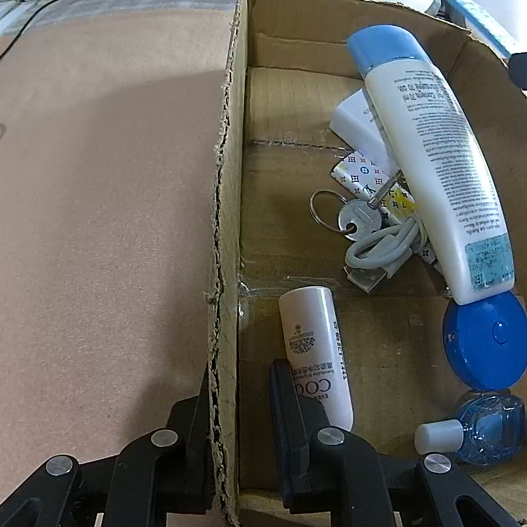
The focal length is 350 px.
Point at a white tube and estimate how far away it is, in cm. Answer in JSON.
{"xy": [315, 353], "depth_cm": 11.2}
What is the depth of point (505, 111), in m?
0.15
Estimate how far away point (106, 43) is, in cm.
22.4
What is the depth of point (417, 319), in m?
0.14
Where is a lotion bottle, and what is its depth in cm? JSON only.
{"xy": [442, 162], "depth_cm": 12.2}
